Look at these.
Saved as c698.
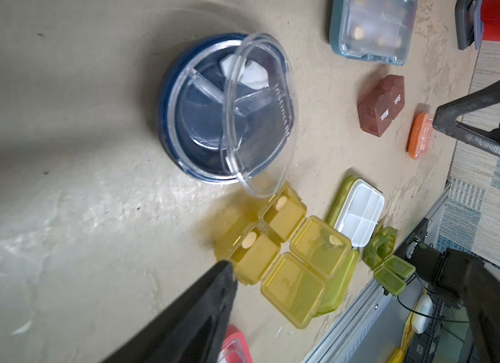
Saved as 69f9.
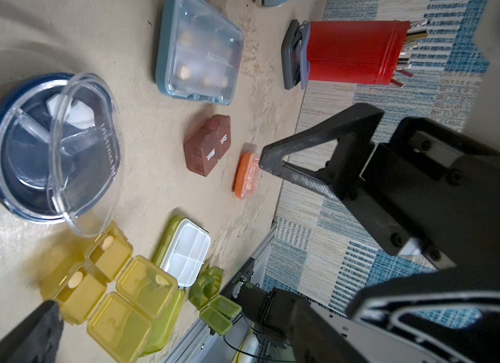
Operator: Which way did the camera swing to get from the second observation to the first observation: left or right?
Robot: left
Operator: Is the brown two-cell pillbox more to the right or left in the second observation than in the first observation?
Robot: left
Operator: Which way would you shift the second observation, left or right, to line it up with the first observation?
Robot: right
